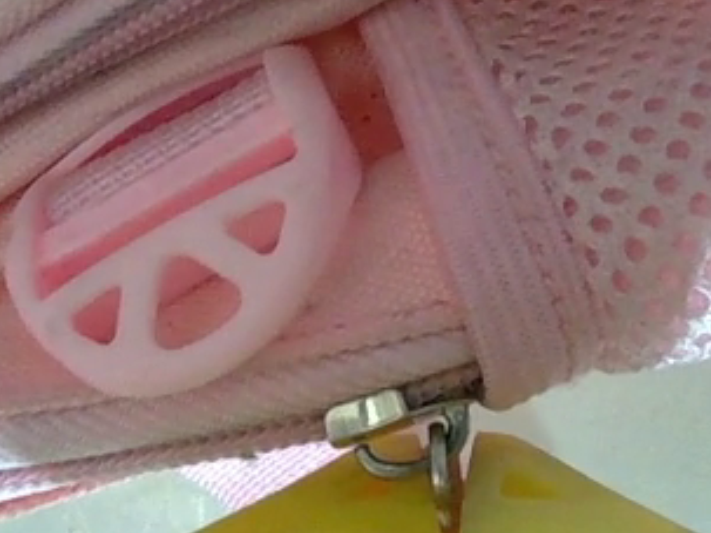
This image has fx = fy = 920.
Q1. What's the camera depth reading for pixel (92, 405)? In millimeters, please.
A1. 88 millimetres

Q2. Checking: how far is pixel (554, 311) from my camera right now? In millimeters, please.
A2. 81 millimetres

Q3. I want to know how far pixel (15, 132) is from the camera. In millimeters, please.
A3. 89 millimetres

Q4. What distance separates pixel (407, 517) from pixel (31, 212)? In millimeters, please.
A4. 45 millimetres

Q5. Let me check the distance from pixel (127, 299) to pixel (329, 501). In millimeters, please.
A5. 25 millimetres

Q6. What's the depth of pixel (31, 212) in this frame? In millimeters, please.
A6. 89 millimetres

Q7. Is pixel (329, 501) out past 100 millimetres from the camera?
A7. no

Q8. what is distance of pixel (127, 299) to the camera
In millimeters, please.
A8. 84 millimetres

